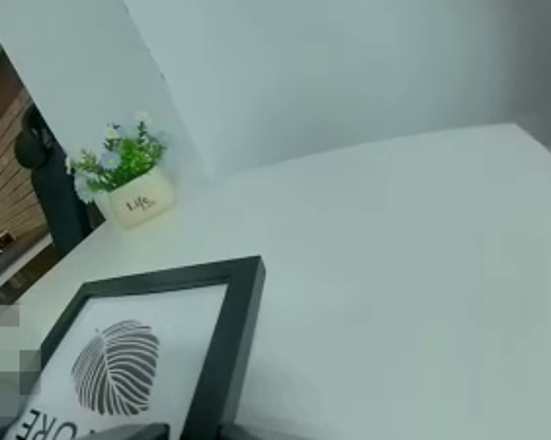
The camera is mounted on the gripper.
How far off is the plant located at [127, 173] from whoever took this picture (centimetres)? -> 46.6 centimetres
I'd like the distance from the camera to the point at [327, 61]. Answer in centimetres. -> 51.8 centimetres
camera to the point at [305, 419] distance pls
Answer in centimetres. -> 12.8 centimetres
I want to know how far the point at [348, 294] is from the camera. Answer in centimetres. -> 20.0 centimetres
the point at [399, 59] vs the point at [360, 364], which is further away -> the point at [399, 59]
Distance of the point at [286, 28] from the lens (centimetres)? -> 48.3 centimetres
